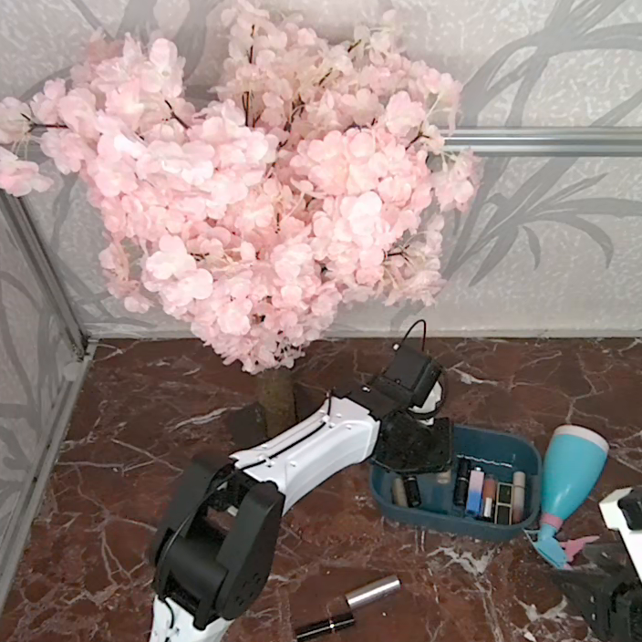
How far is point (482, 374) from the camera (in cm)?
117.6
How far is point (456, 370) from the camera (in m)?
1.188
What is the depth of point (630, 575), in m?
0.605
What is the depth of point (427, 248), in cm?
77.1
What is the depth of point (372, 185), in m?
0.655
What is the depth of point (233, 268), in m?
0.618
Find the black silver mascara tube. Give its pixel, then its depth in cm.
(333, 625), 87.5 cm
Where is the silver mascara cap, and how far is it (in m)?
(384, 588), 0.910 m
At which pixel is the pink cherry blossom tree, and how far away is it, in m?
(262, 190), 0.680 m
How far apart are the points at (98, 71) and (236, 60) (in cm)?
32.0
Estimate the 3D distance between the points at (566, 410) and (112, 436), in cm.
75.3
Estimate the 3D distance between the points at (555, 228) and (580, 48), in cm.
28.9
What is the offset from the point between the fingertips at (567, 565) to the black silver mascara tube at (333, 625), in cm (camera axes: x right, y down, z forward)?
-25.5, 12.1, 17.1
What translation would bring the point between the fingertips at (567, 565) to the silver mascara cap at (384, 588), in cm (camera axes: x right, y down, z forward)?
-18.7, 8.3, 20.6
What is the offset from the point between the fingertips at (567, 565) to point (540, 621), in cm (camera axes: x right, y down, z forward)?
2.1, 12.5, 19.6
